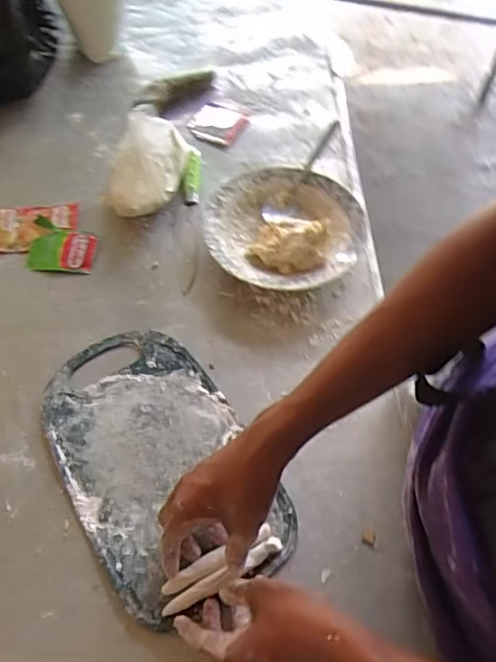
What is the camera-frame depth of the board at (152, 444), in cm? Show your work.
Opposite edges: (141, 331), (268, 575)
Real size across the view ≈ 28.4 cm
Size in pixels = sqrt((268 - 141)^2 + (575 - 331)^2) = 275 px
Focal length ≈ 540 px
Distance = focal length * real size / size in pixels = 540 * 28.4 / 275 = 55.8 cm
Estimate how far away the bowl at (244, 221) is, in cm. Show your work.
Opposite edges: (203, 228), (366, 228)
Real size across the view ≈ 20.7 cm
Size in pixels = 366 - 203 = 163 px
Distance = focal length * real size / size in pixels = 540 * 20.7 / 163 = 68.6 cm
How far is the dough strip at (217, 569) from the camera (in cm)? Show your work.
Opposite edges: (161, 616), (280, 540)
Real size across the view ≈ 12.8 cm
Size in pixels = sqrt((280 - 161)^2 + (616 - 540)^2) = 141 px
Distance = focal length * real size / size in pixels = 540 * 12.8 / 141 = 49.0 cm
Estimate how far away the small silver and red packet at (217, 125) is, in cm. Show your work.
Opposite edges: (191, 117), (242, 134)
Real size across the view ≈ 8.3 cm
Size in pixels = sqrt((242 - 191)^2 + (134 - 117)^2) = 54 px
Distance = focal length * real size / size in pixels = 540 * 8.3 / 54 = 83.0 cm
